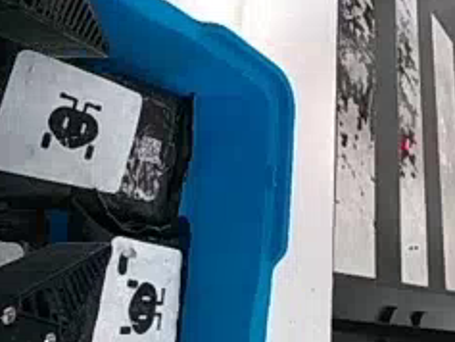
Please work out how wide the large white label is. 0.065 m
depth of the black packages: 0.257 m
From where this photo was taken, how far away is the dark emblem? 0.205 m
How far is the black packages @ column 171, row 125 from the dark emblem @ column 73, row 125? 0.064 m
